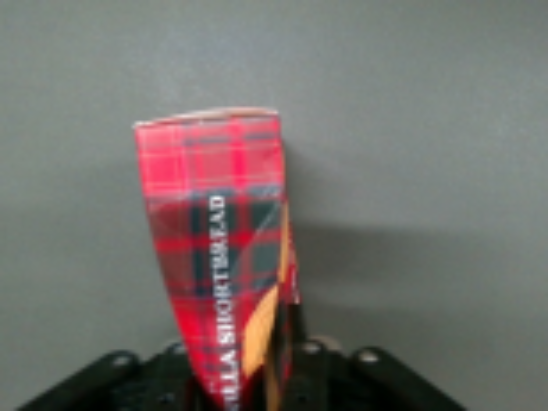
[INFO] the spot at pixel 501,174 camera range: 0.193 m
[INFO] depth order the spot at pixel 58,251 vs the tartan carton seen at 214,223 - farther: the spot at pixel 58,251
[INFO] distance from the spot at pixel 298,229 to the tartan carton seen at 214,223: 0.113 m
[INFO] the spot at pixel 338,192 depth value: 0.191 m
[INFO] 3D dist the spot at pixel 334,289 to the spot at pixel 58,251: 0.162 m
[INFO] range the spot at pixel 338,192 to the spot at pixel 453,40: 0.105 m
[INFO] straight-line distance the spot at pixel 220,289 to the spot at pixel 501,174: 0.186 m
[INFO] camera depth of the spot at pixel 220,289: 0.086 m
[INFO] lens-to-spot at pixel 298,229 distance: 0.193 m
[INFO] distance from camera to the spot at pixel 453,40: 0.183 m
